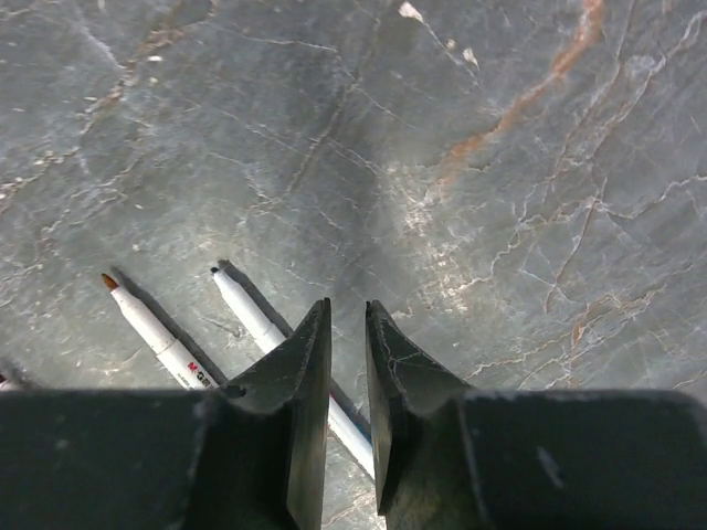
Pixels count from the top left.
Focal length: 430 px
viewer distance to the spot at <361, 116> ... 5.9 in
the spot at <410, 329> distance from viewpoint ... 6.8 in
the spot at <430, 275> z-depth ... 6.6 in
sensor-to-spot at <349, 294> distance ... 6.6 in
